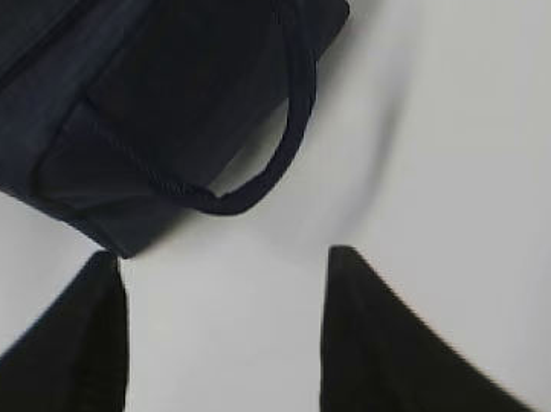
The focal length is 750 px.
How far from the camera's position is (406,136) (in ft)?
1.615

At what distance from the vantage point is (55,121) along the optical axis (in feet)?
1.101

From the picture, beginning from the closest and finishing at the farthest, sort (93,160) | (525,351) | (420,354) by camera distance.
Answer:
1. (420,354)
2. (93,160)
3. (525,351)

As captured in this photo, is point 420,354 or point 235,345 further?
point 235,345

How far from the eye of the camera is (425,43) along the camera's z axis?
50.2 centimetres

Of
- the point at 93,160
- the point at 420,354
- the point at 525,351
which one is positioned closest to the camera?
the point at 420,354

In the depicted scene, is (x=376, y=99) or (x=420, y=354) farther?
(x=376, y=99)

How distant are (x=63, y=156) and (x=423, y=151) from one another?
0.243 m

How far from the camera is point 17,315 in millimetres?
511

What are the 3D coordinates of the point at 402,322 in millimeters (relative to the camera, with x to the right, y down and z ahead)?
(16, 14, 96)

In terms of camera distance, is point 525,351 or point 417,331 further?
point 525,351

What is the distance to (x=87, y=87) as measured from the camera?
1.101ft

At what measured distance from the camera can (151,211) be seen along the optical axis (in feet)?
1.506

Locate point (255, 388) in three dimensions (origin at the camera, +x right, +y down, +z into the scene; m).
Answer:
(-0.013, 0.113, 0.478)

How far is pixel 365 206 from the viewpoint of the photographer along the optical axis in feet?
1.602

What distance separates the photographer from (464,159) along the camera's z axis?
48.3 cm

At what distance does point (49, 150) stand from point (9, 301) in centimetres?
21.2

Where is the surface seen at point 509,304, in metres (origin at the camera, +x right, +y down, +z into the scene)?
(0.137, 0.057, 0.463)

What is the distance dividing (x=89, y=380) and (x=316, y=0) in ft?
1.302

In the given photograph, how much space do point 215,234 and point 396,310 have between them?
0.405m

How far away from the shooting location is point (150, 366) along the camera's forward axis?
0.491 metres

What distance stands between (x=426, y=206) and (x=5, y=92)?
0.267 metres

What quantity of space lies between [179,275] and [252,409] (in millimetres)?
96
